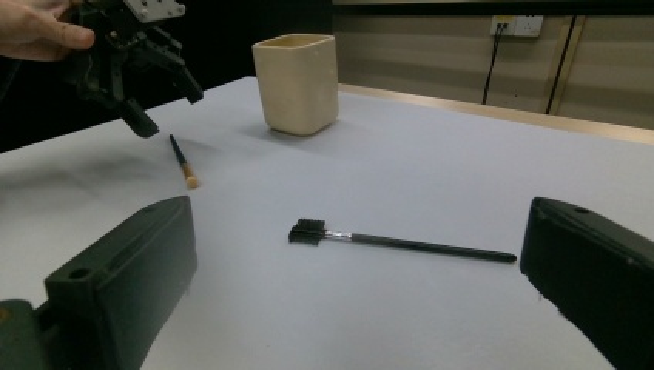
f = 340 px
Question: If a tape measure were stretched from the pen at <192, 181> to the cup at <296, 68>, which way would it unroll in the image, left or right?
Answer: right

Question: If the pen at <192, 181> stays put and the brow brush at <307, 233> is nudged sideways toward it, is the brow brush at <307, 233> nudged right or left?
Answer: left

